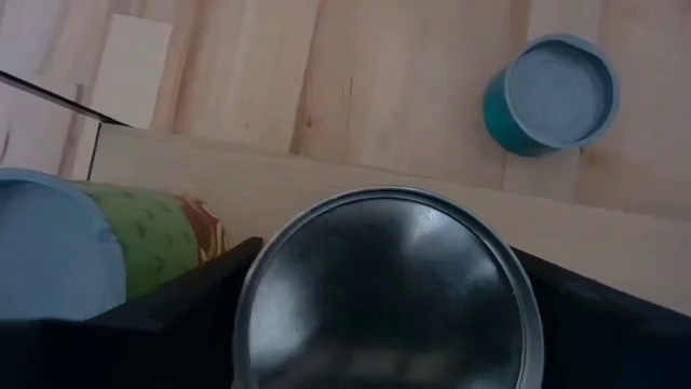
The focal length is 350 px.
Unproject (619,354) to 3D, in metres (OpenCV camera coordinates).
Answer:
(0.048, 0.028, 0.061)

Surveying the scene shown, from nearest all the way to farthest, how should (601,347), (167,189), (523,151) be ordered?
1. (601,347)
2. (167,189)
3. (523,151)

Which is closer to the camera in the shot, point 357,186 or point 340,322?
point 340,322

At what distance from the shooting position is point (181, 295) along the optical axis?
0.217 ft

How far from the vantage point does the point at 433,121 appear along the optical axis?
22.8 centimetres

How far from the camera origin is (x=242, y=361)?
7.7 cm

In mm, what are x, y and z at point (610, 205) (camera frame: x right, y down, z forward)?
(173, 5, 228)

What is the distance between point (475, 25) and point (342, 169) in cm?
14.3

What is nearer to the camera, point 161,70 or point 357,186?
point 357,186

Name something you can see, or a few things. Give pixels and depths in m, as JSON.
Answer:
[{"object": "silvery lid", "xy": [390, 286], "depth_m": 0.081}]

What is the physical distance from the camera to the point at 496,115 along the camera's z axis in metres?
0.210

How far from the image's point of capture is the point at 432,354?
3.10 inches

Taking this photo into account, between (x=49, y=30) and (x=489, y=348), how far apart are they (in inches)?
11.92

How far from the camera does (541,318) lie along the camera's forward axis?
8.0 centimetres

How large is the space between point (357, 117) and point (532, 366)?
0.584ft

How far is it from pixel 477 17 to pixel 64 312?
26.3 cm

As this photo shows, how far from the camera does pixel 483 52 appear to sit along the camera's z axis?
23.1 centimetres

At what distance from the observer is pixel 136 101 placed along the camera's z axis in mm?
223
